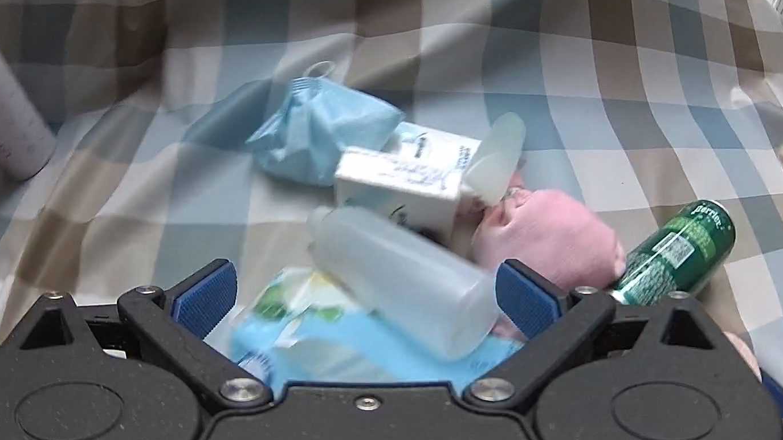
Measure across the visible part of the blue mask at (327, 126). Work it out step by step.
Actual span ≈ 7.8 cm
Opposite edges: (288, 179), (355, 90)
Span in the image = sqrt((355 - 288)^2 + (179 - 90)^2) = 111 px
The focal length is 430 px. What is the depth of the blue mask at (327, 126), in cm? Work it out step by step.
Depth = focal length * actual span / span in the image = 430 * 7.8 / 111 = 30.2 cm
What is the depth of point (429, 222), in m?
0.24
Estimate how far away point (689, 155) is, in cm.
32.0
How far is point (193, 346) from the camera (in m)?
0.07
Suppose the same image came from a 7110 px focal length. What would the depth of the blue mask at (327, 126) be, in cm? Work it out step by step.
Depth = focal length * actual span / span in the image = 7110 * 7.8 / 111 = 499.6 cm
